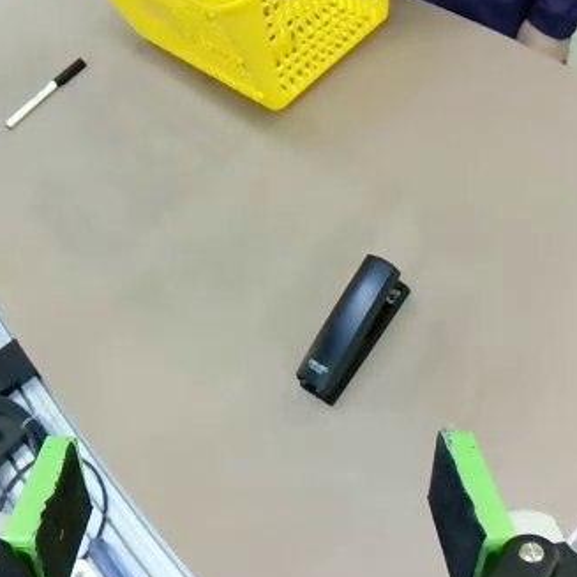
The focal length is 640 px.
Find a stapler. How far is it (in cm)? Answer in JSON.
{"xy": [353, 325], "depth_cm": 48.0}
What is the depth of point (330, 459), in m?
0.48
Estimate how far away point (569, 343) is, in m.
0.47
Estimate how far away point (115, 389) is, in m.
0.56
